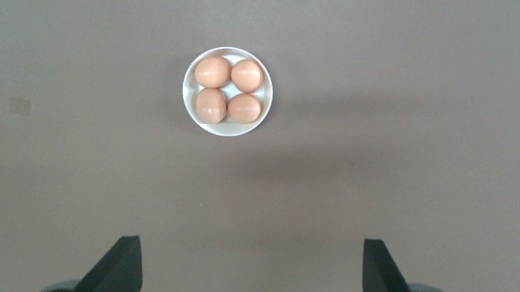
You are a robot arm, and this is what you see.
How wide is the topmost egg at x=212, y=73, for grasping purposes in cm?
=> Somewhere near 4.6 cm.
